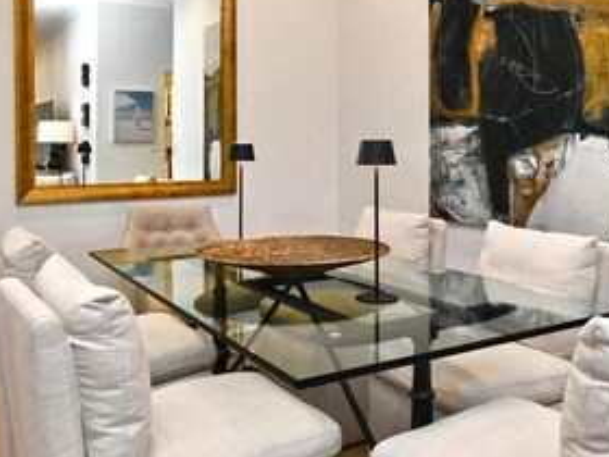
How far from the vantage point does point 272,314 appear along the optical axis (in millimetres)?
2108

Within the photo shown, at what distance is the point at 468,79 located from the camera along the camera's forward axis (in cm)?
358

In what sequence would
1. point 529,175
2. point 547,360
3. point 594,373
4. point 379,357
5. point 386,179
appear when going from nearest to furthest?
point 594,373
point 379,357
point 547,360
point 529,175
point 386,179

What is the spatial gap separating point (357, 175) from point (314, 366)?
308cm

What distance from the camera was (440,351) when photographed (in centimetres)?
168

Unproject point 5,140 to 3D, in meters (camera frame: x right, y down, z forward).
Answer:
(-1.55, -0.46, 3.75)

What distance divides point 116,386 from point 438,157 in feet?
8.92

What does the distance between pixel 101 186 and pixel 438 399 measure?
2.62 meters

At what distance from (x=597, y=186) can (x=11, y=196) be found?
2945 mm

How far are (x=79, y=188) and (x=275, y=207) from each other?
124 centimetres

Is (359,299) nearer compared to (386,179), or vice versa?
(359,299)

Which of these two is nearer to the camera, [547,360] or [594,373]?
[594,373]

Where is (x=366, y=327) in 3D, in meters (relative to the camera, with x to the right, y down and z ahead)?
(0.18, 0.28, 1.94)

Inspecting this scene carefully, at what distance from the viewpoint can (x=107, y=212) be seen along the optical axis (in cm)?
411

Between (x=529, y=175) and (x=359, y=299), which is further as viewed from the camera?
(x=529, y=175)

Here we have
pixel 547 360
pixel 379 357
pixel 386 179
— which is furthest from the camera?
pixel 386 179

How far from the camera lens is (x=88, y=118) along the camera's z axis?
3.98 m

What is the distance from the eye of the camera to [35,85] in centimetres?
378

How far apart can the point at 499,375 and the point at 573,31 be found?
166 centimetres

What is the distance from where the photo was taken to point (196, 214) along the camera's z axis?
382cm

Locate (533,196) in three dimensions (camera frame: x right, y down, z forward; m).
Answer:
(1.09, -0.15, 3.21)

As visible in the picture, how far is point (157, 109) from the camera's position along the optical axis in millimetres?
4221

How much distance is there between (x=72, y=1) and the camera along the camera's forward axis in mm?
3912
